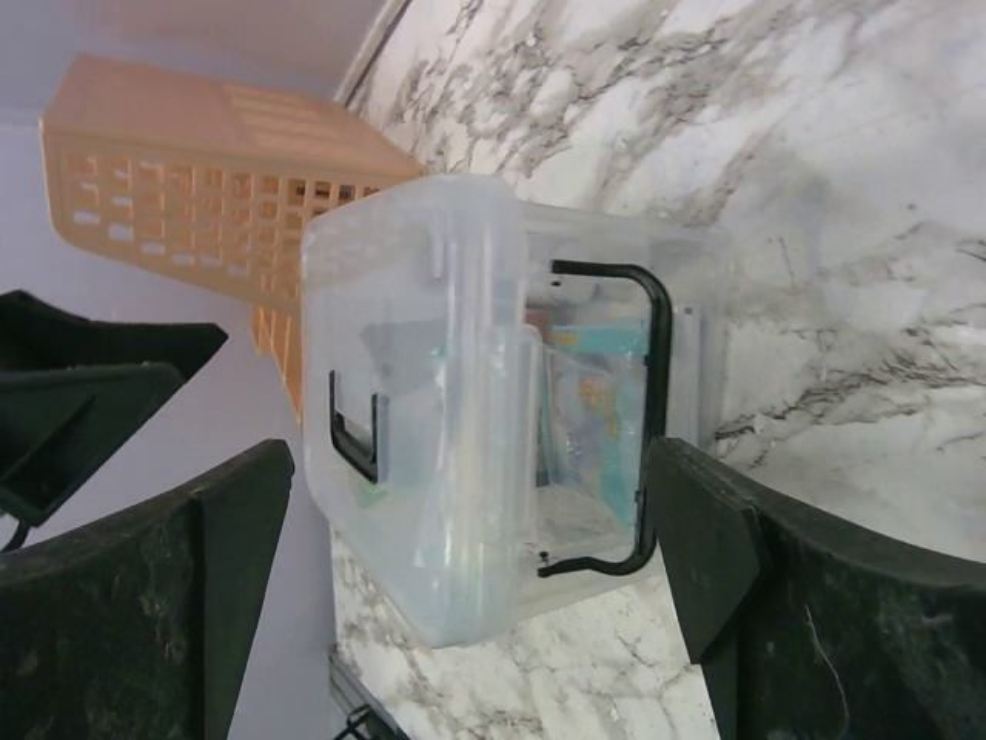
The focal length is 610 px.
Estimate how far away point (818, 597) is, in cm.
7.3
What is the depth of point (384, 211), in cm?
25.7
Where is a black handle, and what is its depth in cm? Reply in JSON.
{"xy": [658, 353], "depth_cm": 20.0}
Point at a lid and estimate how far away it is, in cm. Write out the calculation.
Pixel: (422, 347)
Edges: (421, 179), (421, 634)
Apparent span = 634 - 179 = 455 px
Physical span ≈ 16.2 cm
Depth = focal length · physical span / apparent span = 610 · 16.2 / 455 = 21.7 cm
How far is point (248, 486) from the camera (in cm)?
12.2
